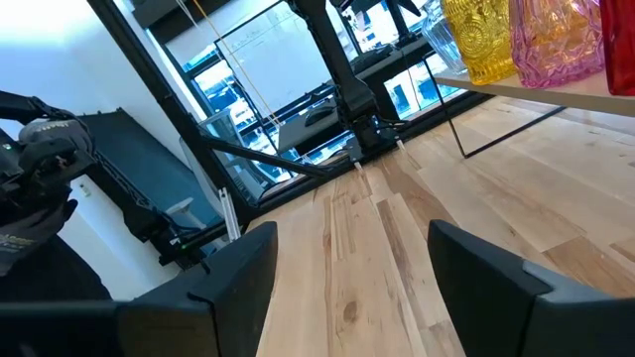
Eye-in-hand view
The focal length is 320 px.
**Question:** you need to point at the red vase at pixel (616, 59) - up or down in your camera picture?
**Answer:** up

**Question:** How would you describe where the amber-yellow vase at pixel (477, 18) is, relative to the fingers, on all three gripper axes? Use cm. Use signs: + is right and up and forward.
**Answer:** +13.8, +9.3, +25.1

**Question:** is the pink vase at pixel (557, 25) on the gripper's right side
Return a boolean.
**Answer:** true

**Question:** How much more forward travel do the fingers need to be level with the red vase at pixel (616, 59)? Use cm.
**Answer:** 9.1

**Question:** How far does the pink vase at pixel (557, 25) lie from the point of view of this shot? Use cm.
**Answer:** 22.2

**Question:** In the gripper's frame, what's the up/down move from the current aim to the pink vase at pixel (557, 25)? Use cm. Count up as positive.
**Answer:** +7.8

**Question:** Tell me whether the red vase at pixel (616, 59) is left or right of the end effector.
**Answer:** right

